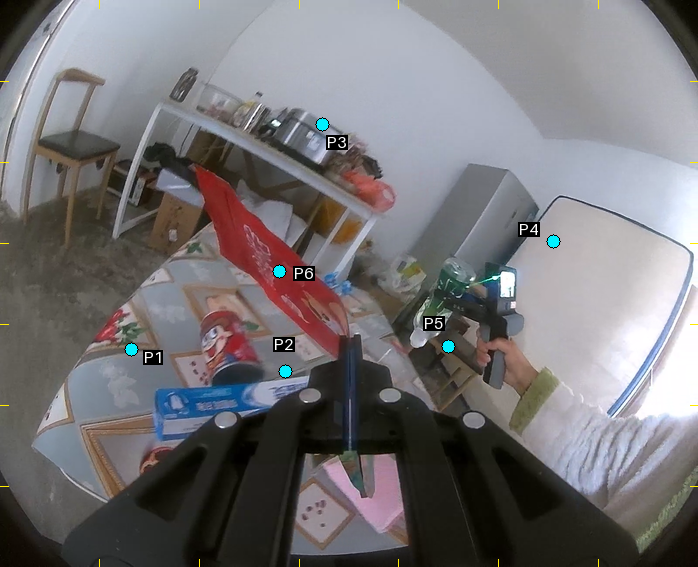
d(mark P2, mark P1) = 226 millimetres
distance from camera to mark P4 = 1680 millimetres
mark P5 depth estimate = 1216 millimetres
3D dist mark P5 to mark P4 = 1385 millimetres
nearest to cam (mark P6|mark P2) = mark P6
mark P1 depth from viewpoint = 223 millimetres
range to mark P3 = 985 millimetres
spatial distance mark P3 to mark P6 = 1054 millimetres
